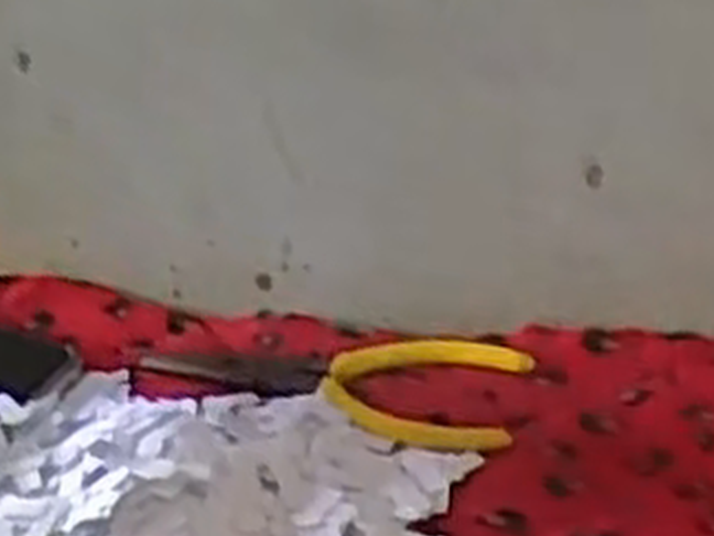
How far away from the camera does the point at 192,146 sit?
0.530m

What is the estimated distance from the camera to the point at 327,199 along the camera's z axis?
21.00 inches

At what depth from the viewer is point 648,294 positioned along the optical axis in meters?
0.530

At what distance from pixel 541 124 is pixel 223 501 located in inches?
5.78

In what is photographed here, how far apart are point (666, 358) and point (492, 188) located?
0.252ft

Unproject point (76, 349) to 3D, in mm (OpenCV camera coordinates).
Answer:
(-93, 27, 550)

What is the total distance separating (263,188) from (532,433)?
0.385ft

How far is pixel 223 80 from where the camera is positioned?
1.673ft

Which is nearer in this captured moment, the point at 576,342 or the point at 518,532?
the point at 518,532

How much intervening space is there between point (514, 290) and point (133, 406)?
0.417 ft

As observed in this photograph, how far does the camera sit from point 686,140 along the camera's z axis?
504mm

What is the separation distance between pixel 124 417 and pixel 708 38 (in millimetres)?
205

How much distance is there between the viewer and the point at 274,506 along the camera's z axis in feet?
1.542

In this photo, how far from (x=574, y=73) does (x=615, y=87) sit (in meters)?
0.013

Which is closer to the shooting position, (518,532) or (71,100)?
(518,532)

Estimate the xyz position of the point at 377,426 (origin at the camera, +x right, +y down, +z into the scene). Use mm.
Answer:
(6, 48, 502)

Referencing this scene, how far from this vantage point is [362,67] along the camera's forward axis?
496 mm

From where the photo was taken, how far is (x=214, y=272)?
0.561 m

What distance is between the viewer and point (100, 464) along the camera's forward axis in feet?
1.581

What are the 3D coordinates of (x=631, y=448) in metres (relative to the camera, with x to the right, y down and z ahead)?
(0.081, 0.053, 0.488)
